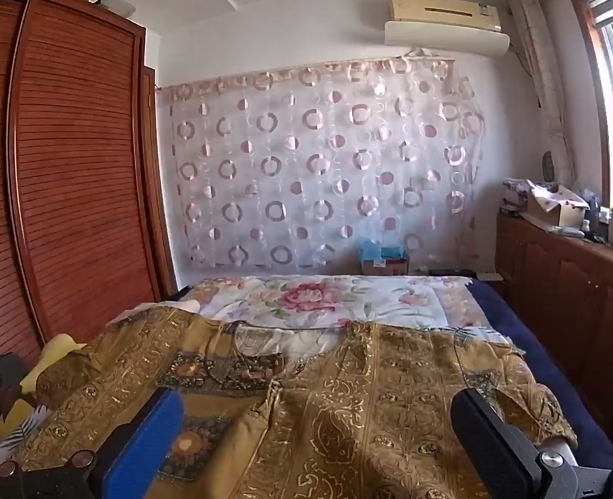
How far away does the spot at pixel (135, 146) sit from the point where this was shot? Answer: It's 1263 millimeters away.
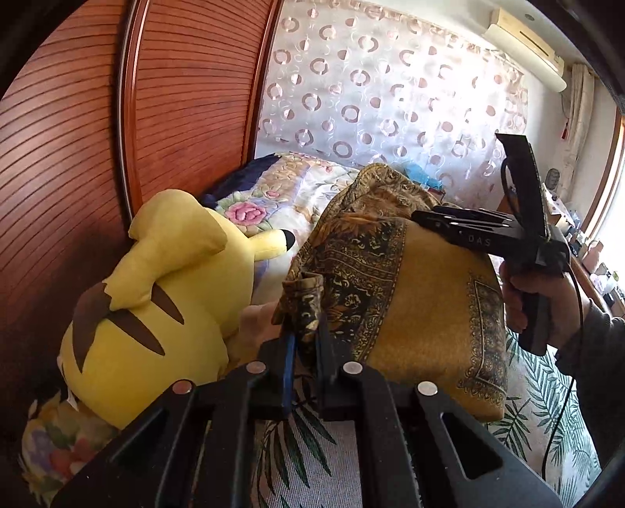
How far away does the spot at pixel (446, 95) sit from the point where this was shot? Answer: It's 1227 millimeters away.
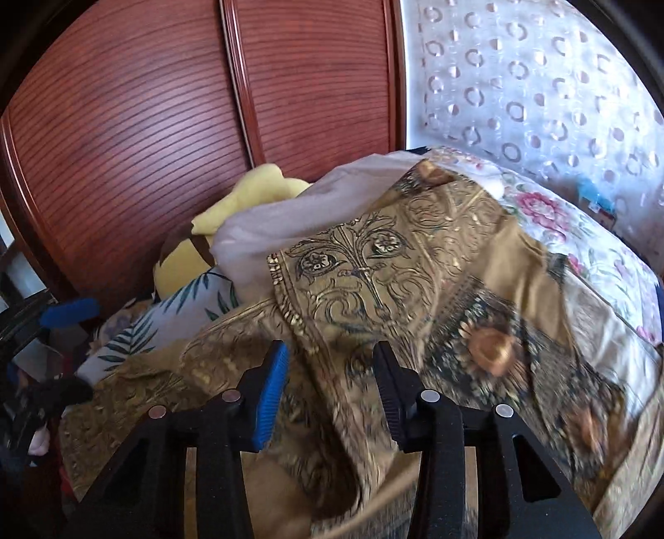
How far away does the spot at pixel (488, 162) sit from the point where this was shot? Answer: It's 899 millimeters away.
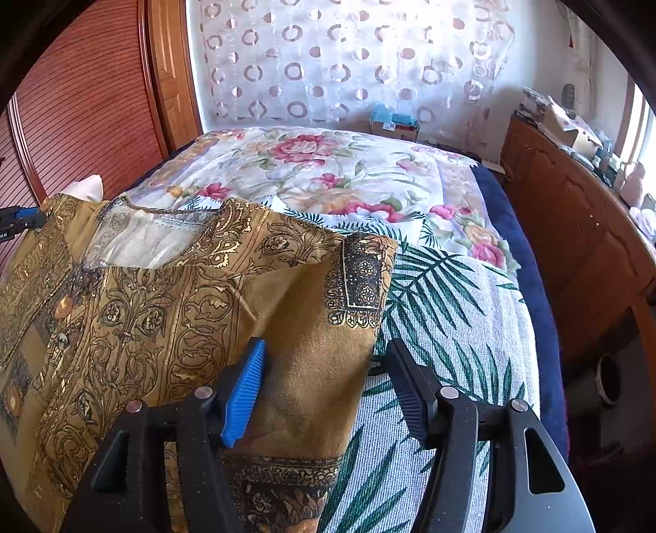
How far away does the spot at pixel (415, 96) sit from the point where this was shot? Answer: It's 1276 millimeters away.
